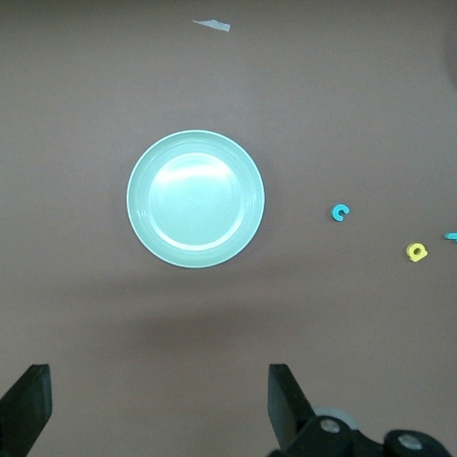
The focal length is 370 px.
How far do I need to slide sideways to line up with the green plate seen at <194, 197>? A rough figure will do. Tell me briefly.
Maybe 26 mm right.
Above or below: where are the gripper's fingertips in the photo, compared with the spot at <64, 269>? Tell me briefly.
In the photo, the gripper's fingertips are below the spot at <64, 269>.
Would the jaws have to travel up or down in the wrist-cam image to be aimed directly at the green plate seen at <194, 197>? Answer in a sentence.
It has to go up to point at the green plate seen at <194, 197>.
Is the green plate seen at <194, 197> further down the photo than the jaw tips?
No.
